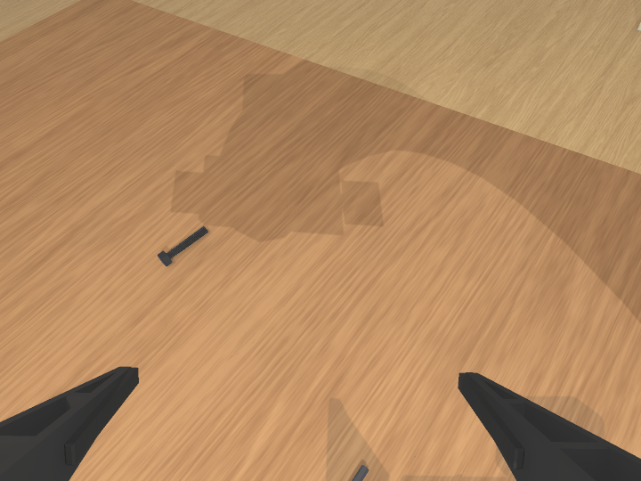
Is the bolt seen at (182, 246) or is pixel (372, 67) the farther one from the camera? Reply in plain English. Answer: My answer is pixel (372, 67).
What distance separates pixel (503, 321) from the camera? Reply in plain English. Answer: Looks like 35.4 cm.
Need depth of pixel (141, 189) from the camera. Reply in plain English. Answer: Somewhere near 48.6 cm.
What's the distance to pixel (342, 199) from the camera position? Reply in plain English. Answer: About 44.8 cm.
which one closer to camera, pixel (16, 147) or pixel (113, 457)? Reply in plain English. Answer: Pixel (113, 457) is nearer the lens.
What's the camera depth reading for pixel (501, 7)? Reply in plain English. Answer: I'd say 194.3 cm.
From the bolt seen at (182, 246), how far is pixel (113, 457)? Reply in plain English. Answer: That's roughly 17.8 cm.
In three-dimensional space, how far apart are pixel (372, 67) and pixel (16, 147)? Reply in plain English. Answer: My estimate is 145.1 cm.
